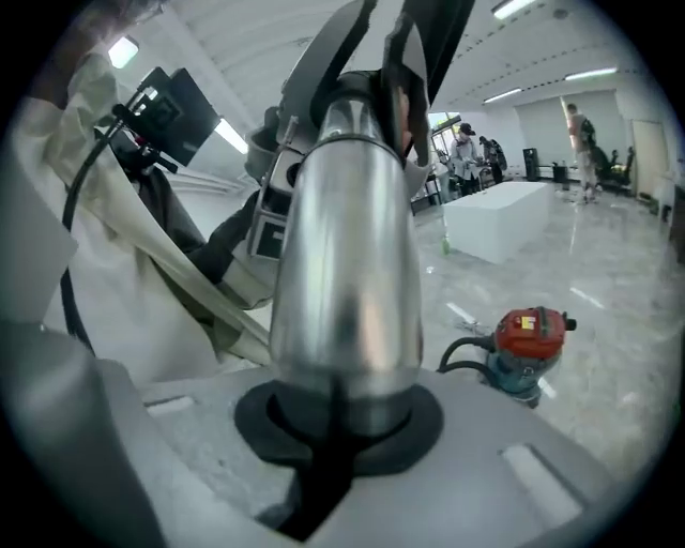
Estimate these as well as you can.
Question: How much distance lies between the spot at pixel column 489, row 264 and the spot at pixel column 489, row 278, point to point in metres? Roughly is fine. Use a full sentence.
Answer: A string stretched from the spot at pixel column 489, row 264 to the spot at pixel column 489, row 278 would measure 0.25 m.

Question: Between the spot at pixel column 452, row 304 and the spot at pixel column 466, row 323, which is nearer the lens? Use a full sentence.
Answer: Measured from the camera, the closer of the spot at pixel column 466, row 323 and the spot at pixel column 452, row 304 is the spot at pixel column 466, row 323.

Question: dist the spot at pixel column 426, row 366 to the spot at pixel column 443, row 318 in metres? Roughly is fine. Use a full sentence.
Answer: Measured point to point, the spot at pixel column 426, row 366 and the spot at pixel column 443, row 318 are 0.43 m apart.

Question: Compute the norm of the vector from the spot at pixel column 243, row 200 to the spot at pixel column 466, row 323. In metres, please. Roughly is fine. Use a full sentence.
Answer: Between the spot at pixel column 243, row 200 and the spot at pixel column 466, row 323, the distance is 5.77 m.

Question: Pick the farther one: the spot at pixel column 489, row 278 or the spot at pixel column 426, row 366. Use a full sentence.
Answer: Of the two, the spot at pixel column 489, row 278 and the spot at pixel column 426, row 366, the farther is the spot at pixel column 489, row 278.

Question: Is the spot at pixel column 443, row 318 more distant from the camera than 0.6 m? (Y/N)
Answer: Y

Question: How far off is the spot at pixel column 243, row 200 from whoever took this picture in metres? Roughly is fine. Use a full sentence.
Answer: From where the picture was taken, the spot at pixel column 243, row 200 is about 4.24 m away.

